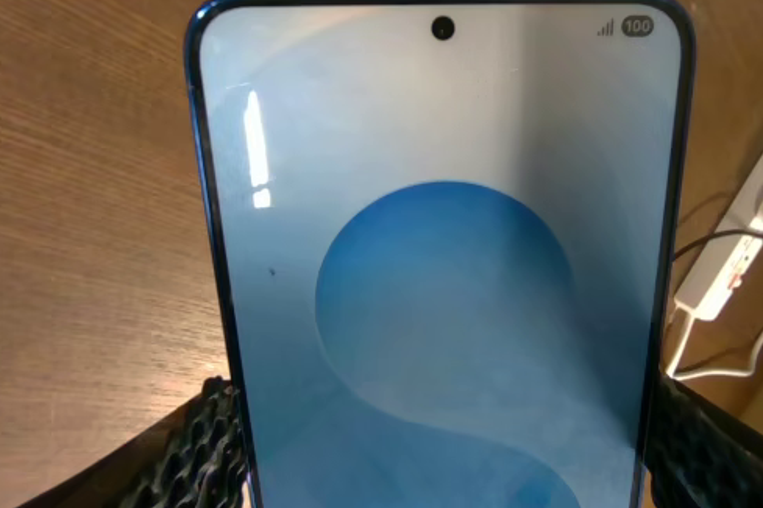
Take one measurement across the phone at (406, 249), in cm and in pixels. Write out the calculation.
Real size ≈ 7.7 cm
Endpoints: (212, 249), (670, 249)
Size in the image = 670 − 212 = 458 px
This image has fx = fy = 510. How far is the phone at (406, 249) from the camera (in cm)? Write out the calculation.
Distance = focal length × real size ÷ size in the image = 510 × 7.7 ÷ 458 = 8.6 cm
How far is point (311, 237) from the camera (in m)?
0.08
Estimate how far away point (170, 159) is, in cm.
19.5
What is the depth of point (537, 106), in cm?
8.0
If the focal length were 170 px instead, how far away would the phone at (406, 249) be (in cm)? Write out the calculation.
Distance = focal length × real size ÷ size in the image = 170 × 7.7 ÷ 458 = 2.9 cm
